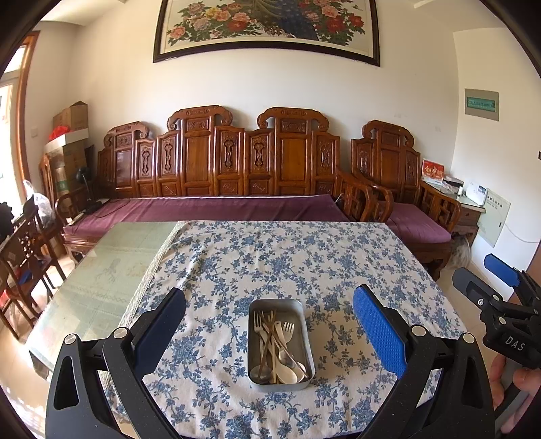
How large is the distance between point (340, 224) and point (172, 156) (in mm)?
1303

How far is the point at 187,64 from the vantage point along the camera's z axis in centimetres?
113.0

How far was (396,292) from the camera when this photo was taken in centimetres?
53.5

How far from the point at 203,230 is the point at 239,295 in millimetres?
390

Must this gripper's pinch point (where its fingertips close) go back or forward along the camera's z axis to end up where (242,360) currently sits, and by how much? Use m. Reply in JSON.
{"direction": "forward", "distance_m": 0.242}

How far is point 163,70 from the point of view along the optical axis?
112.5cm

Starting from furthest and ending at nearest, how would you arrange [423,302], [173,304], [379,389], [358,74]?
[358,74] > [423,302] > [379,389] > [173,304]

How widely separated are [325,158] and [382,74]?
94.7 cm

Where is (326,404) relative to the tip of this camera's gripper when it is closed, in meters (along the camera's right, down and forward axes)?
(0.108, 0.299, 0.152)

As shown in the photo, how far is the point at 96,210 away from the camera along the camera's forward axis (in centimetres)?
122.9

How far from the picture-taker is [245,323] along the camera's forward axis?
46.2 cm

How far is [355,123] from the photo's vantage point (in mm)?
1377

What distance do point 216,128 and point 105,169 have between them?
3.659 ft

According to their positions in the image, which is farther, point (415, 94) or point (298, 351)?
point (415, 94)

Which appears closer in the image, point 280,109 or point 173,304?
point 173,304

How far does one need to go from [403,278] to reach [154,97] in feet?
6.43

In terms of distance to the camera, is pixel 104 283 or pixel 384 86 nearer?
pixel 104 283

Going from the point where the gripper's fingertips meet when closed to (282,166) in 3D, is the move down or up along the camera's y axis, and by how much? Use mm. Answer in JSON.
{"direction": "up", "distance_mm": 492}

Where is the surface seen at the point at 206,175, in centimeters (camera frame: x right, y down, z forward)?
(-47.3, -40.1, 145.7)

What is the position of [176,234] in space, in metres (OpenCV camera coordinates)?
(-0.381, 0.021, 0.785)

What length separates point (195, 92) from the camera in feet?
4.12

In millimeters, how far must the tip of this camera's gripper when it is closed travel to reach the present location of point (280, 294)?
441

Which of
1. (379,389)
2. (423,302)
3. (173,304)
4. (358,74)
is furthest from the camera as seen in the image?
(358,74)

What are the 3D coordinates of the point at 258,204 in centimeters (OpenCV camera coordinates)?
(-7.5, -16.4, 133.9)

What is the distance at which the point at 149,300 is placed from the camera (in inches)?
19.19

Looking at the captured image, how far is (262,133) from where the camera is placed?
4.545ft

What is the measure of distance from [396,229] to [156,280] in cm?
120.2
